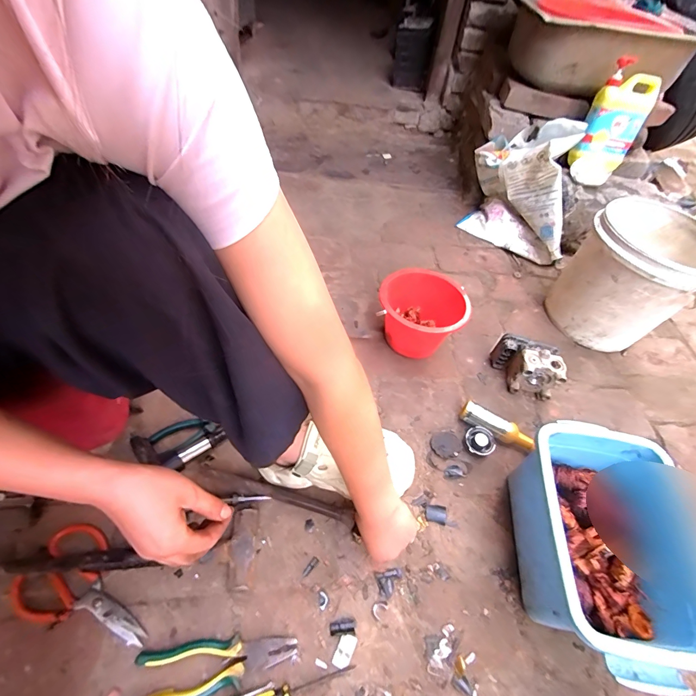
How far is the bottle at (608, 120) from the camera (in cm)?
93.9
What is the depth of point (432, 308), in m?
0.699
